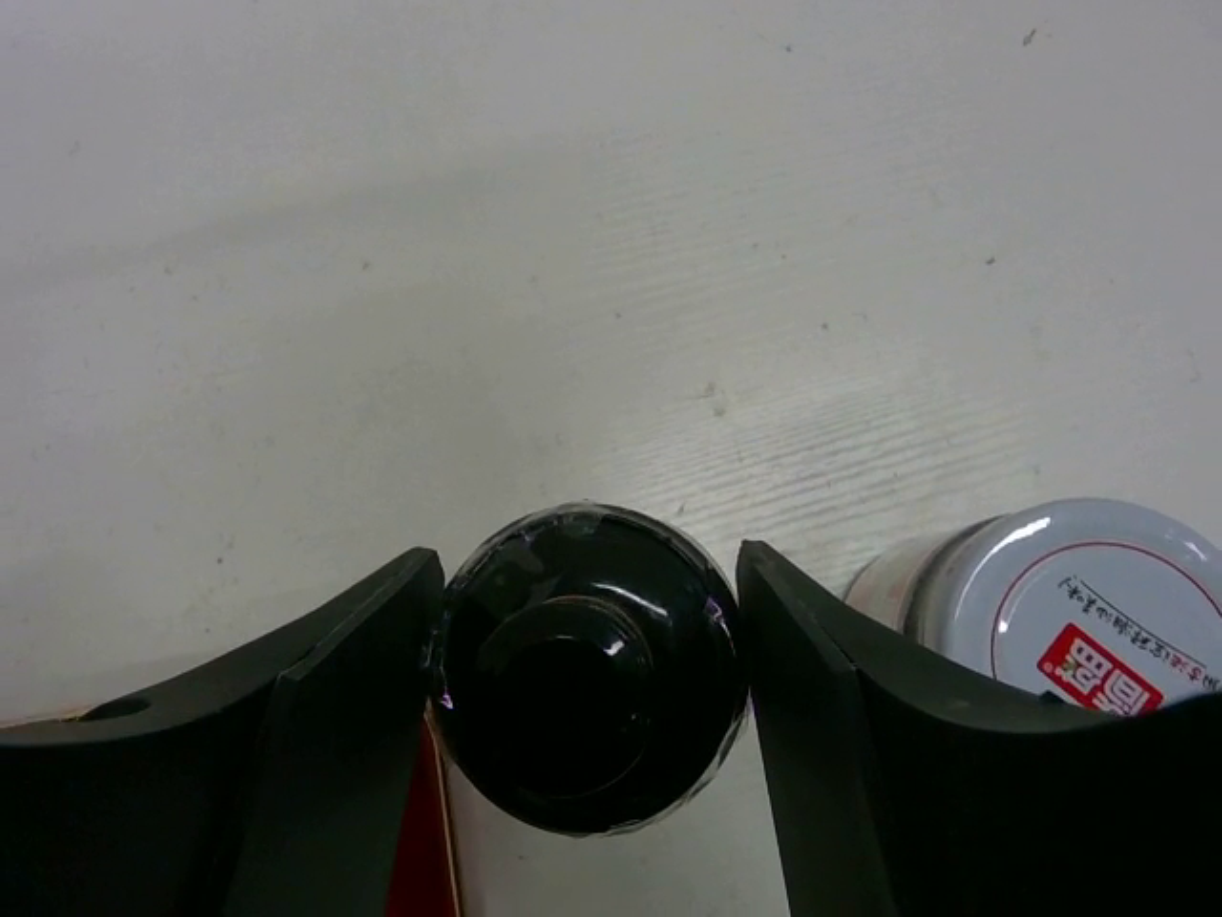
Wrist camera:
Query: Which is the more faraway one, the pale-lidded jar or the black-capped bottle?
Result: pale-lidded jar
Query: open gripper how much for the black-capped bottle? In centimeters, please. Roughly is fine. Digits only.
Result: 5
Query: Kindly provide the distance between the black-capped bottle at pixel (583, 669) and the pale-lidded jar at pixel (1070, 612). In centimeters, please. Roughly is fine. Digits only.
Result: 10
